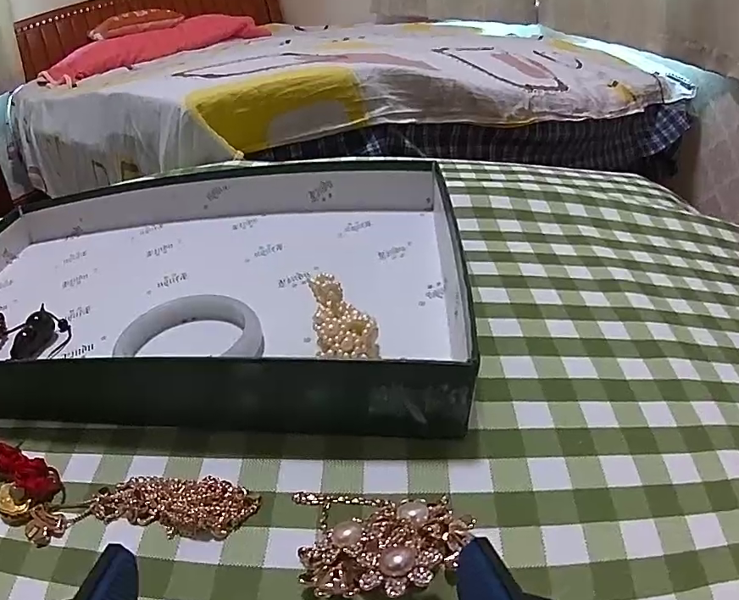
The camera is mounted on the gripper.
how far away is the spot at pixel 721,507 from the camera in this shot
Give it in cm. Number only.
14.8
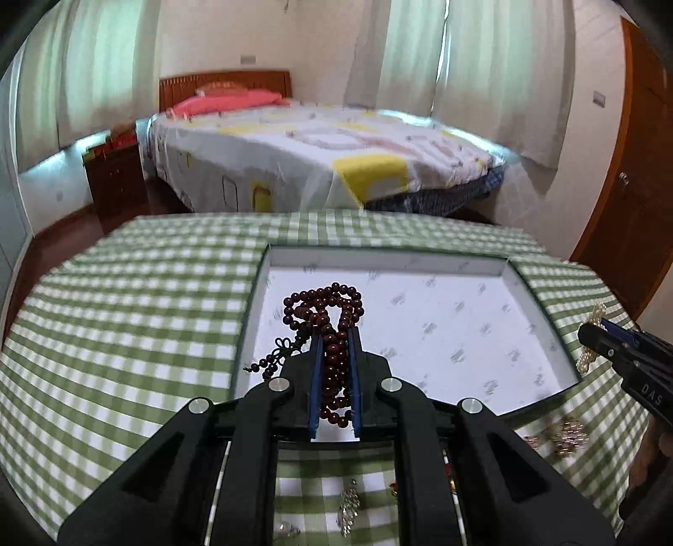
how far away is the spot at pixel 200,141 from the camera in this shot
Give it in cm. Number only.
78.7
